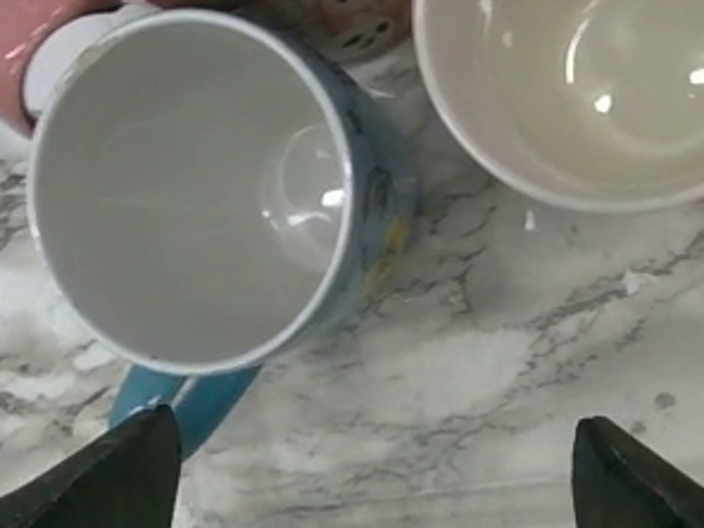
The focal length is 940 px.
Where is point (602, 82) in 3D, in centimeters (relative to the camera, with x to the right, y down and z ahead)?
(7.6, -5.4, 27.9)

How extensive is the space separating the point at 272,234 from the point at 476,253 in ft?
0.222

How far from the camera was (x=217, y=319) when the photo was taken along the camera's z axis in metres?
0.241

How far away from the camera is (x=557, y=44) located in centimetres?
27.9

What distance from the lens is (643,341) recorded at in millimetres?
279

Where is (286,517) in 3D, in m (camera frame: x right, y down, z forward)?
(-0.023, 0.089, 0.324)

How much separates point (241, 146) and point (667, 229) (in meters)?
0.129

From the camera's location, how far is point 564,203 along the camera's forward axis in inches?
7.29

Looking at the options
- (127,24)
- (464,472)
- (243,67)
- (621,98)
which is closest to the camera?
(127,24)

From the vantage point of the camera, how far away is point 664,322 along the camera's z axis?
27.6 cm

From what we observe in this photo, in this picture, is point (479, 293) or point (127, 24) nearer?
point (127, 24)

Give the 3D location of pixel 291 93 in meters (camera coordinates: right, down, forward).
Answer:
(-0.017, -0.050, 0.281)

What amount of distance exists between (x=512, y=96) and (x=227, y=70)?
0.232ft

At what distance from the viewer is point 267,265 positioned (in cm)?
30.3

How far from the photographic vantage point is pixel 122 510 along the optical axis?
123 mm

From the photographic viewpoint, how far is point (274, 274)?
0.989 feet

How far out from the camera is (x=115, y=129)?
0.231 m

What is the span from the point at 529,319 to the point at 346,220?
4.40 inches

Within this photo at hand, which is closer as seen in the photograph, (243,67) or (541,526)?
(243,67)

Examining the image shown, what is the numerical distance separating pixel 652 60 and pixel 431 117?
7.0cm

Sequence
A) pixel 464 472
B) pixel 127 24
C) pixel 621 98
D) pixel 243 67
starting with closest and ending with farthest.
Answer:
pixel 127 24
pixel 243 67
pixel 621 98
pixel 464 472
